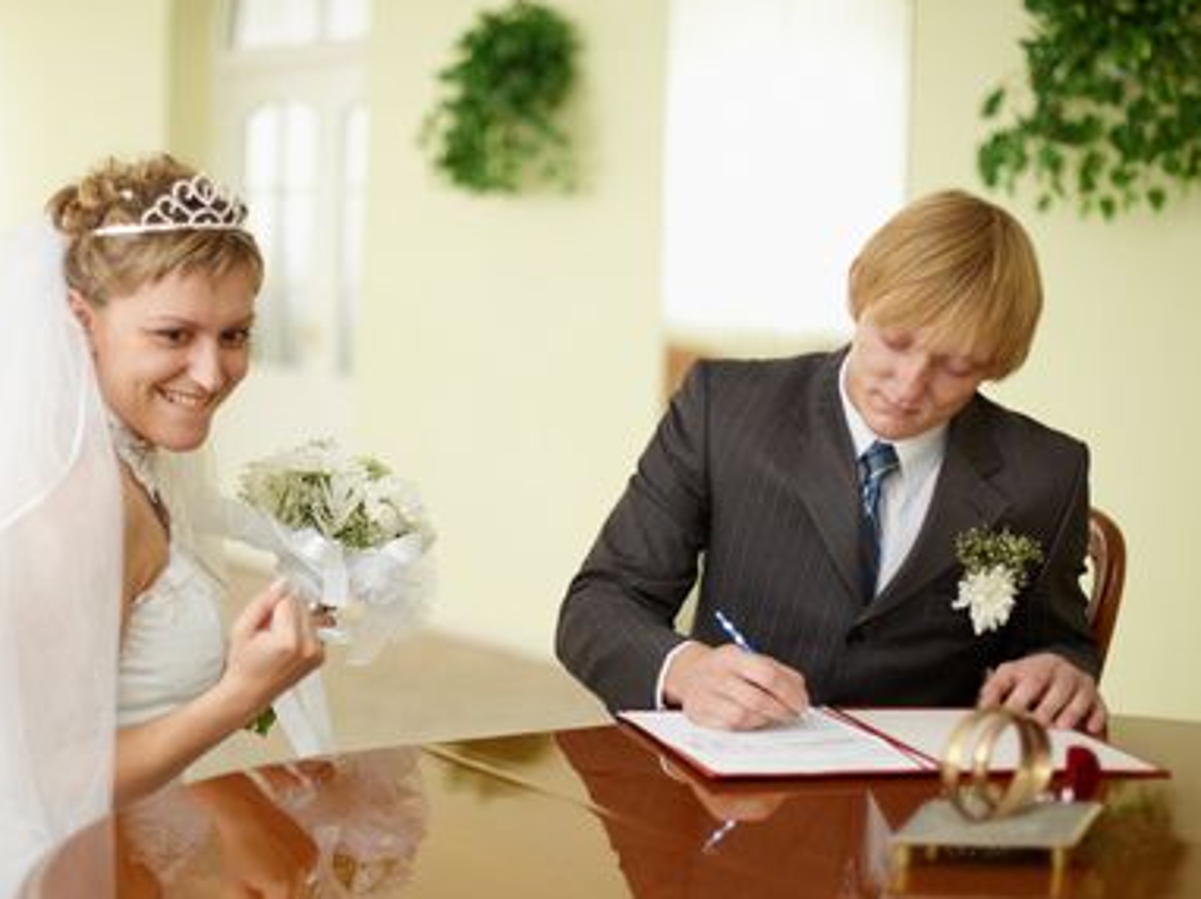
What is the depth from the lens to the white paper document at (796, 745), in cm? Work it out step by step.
Edges: (618, 715), (937, 767)
Real size parallel to the image plane ≈ 35.1 cm
Size in pixels = sqrt((937 - 618)^2 + (767 - 715)^2) = 323 px
Focal length ≈ 1880 px
Distance from the camera = focal length * real size / size in pixels = 1880 * 35.1 / 323 = 204.3 cm
